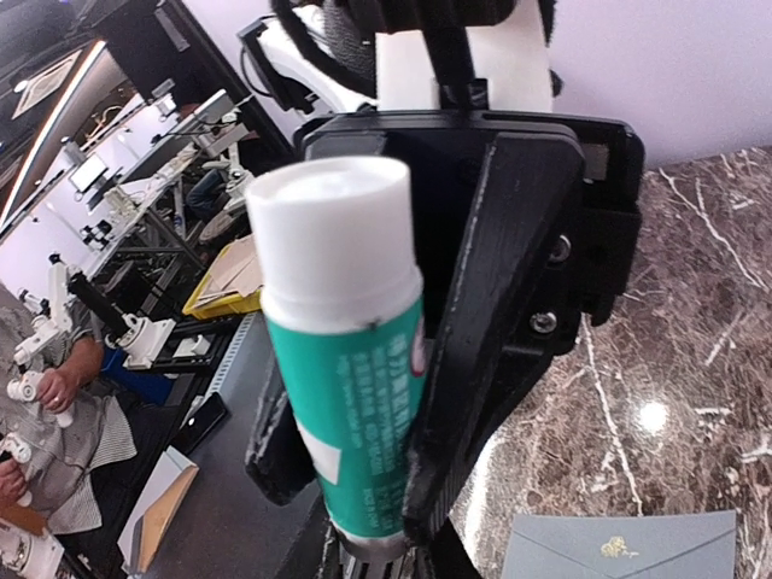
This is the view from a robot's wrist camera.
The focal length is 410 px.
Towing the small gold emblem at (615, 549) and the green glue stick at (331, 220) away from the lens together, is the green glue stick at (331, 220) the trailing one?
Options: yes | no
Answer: yes
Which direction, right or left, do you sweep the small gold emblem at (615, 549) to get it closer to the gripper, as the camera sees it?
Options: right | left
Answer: left
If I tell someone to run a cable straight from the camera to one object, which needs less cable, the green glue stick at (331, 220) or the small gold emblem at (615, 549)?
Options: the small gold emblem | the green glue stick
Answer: the green glue stick
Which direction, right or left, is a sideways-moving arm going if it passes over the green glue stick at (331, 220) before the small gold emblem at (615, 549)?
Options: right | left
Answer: right
